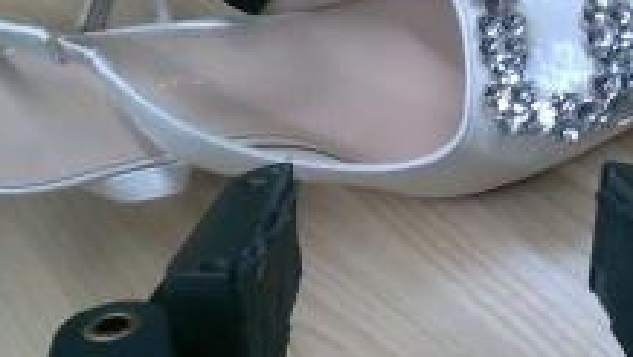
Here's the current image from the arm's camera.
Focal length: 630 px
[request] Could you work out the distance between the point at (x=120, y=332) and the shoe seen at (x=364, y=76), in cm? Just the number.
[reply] 14.7
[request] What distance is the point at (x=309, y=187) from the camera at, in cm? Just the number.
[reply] 23.2
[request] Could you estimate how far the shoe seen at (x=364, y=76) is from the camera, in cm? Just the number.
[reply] 20.5
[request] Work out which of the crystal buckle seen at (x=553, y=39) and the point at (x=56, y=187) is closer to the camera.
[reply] crystal buckle seen at (x=553, y=39)
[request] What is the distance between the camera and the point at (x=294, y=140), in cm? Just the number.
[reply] 21.1
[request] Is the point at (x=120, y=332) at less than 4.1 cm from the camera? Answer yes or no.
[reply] no
